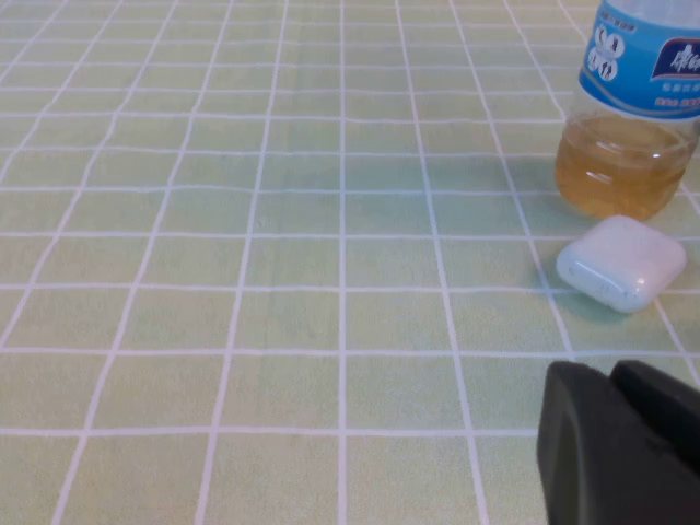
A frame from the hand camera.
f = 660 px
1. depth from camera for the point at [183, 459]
About 0.242 m.
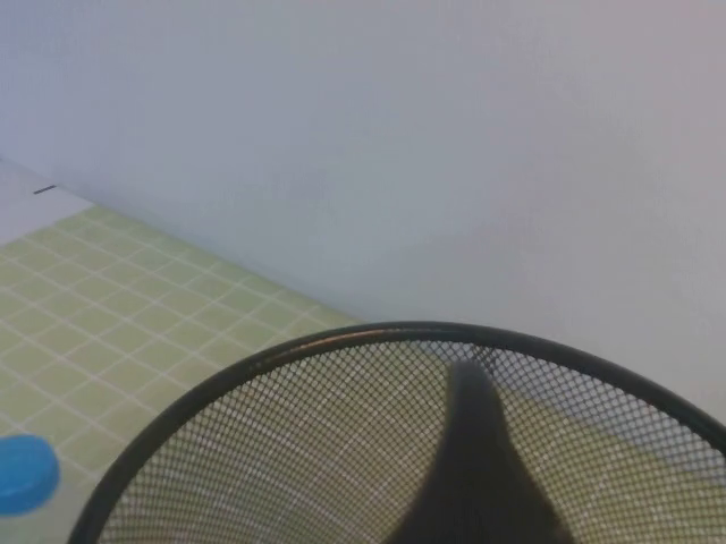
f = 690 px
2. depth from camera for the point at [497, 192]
About 0.592 m.
